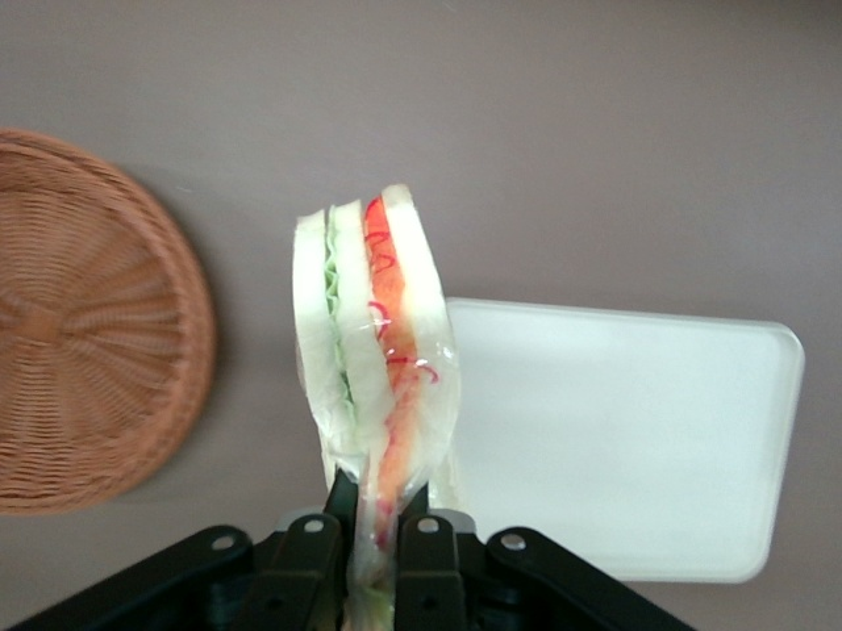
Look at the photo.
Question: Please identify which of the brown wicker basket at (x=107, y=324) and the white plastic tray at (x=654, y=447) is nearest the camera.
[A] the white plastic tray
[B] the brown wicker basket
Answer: [B] the brown wicker basket

